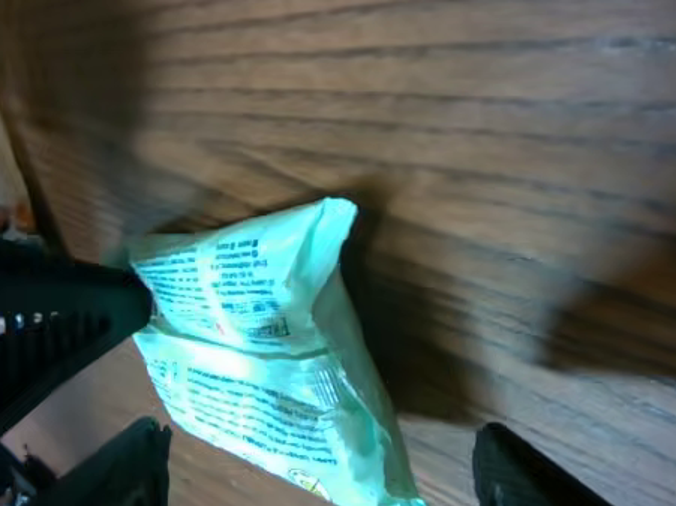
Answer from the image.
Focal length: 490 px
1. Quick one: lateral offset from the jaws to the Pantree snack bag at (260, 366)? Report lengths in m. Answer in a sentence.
Seen from the wrist camera, the Pantree snack bag at (260, 366) is offset from the fingertips by 0.020 m left.
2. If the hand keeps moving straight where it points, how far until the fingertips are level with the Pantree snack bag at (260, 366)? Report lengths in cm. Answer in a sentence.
Along the gripper's pointing direction, the Pantree snack bag at (260, 366) lies ahead of the fingertips by 3.3 cm.
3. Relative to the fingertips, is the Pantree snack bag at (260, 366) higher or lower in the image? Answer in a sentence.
The Pantree snack bag at (260, 366) is higher in the image.
